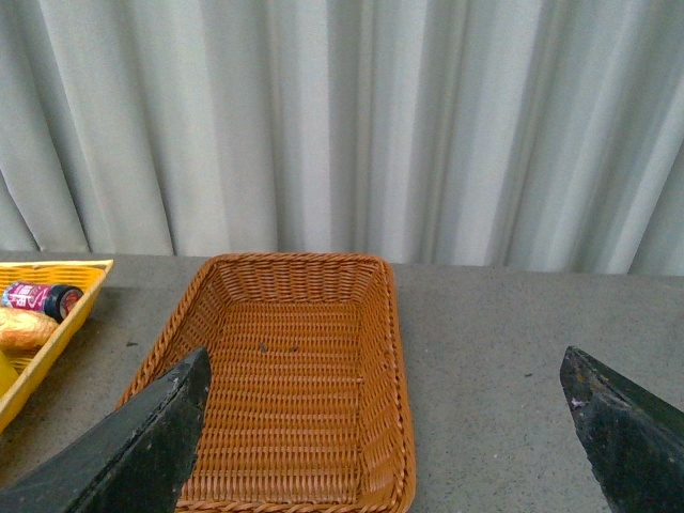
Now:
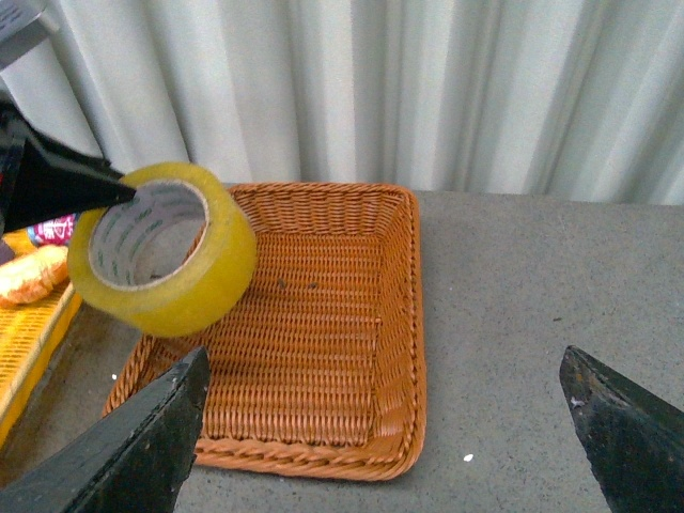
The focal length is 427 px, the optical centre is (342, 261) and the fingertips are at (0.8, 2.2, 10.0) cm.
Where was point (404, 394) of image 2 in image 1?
[392, 445]
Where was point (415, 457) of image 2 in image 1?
[408, 505]
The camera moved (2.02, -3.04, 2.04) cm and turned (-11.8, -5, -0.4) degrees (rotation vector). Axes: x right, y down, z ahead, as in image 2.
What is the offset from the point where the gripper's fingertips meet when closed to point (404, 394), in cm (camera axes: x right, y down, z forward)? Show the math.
Match in image 1: (392, 445)
Lens distortion: small
Corrected for the turn = (392, 445) rotated by (11.8, 5, 0.4) degrees = (425, 350)
Parallax in y = 350 - 394 = -44 px
Pixels from centre = 350 - 261 = 89 px
Depth = (focal length * move down - pixels from centre * move ahead) / parallax = (427 * (-3.04) - 89 * 2.04) / (-44) = (-1298.08 - 181.56) / (-44) = -1479.64 / (-44) = 33.6 cm
Right of the camera = (x - centre x) * depth / focal length = (404 - 342) * 33.6 / 427 = 4.9 cm
Down from the camera = (y - centre y) * depth / focal length = (394 - 261) * 33.6 / 427 = 10.5 cm
From the fingertips = (right, down, depth) - fingertips = (4.9, 10.5, 33.6) - (0.8, 2.2, 10.0) = (4.1, 8.3, 23.6) cm
Between the fingers? no
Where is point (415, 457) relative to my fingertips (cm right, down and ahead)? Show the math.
Match in image 1: (408, 505)
Lens distortion: small
Corrected for the turn = (408, 505) rotated by (11.8, 5, 0.4) degrees = (438, 403)
Parallax in y = 403 - 457 = -54 px
Pixels from centre = 403 - 261 = 142 px
Depth = (focal length * move down - pixels from centre * move ahead) / parallax = (427 * (-3.04) - 142 * 2.04) / (-54) = (-1298.08 - 289.68) / (-54) = -1587.76 / (-54) = 29.4 cm
Right of the camera = (x - centre x) * depth / focal length = (415 - 342) * 29.4 / 427 = 5.0 cm
Down from the camera = (y - centre y) * depth / focal length = (457 - 261) * 29.4 / 427 = 13.5 cm
From the fingertips = (right, down, depth) - fingertips = (5.0, 13.5, 29.4) - (0.8, 2.2, 10.0) = (4.2, 11.3, 19.4) cm
Between the fingers? no
